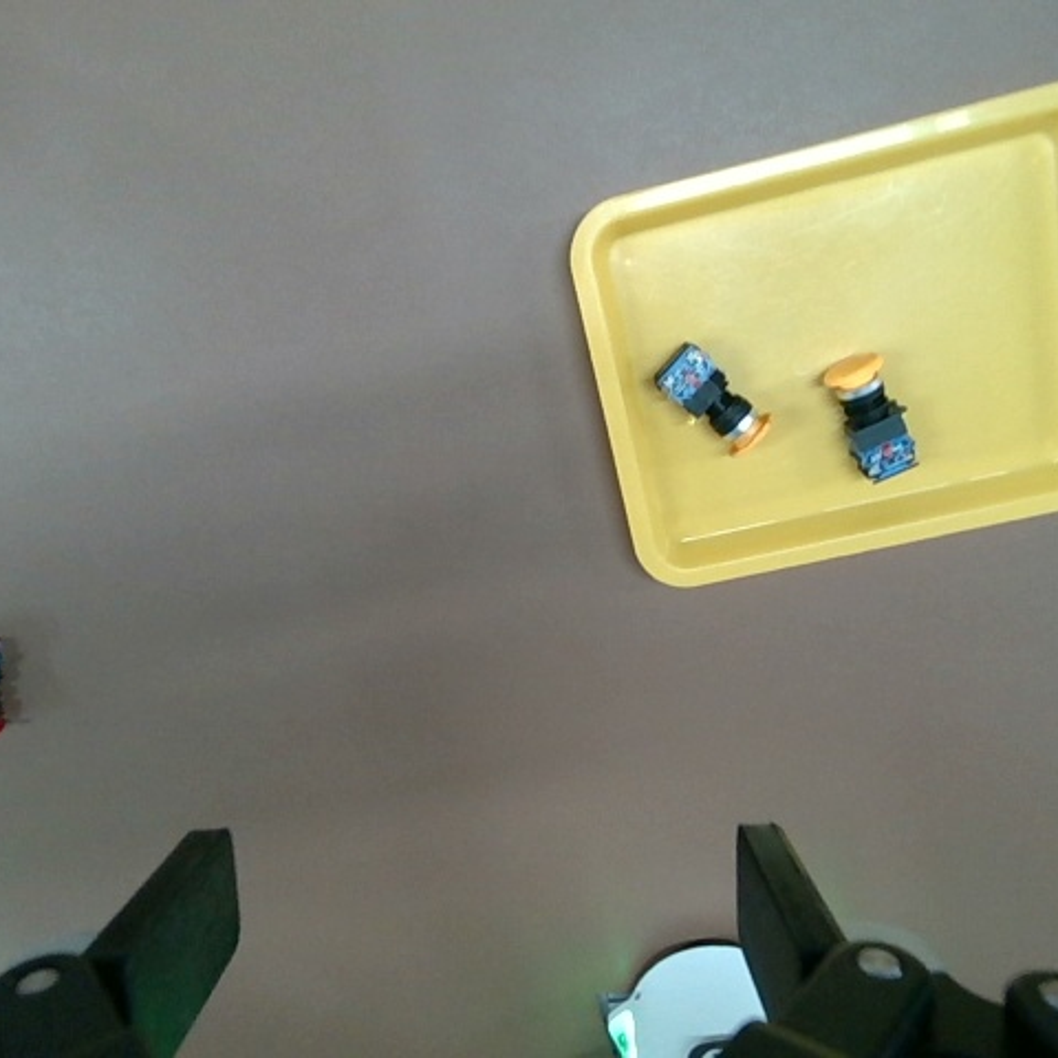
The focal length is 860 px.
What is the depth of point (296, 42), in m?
0.53
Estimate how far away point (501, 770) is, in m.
0.69
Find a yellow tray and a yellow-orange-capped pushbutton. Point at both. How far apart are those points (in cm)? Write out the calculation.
Yellow tray: pixel (951, 243), depth ≈ 54.6 cm
Yellow-orange-capped pushbutton: pixel (854, 373), depth ≈ 54.8 cm
Gap across the image ≈ 10.5 cm
Depth gap = 54.8 − 54.6 = 0.2 cm
Distance = √(gap across the image² + depth gap²) = √(10.5² + 0.2²) = 10.5 cm
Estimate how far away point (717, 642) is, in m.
0.64
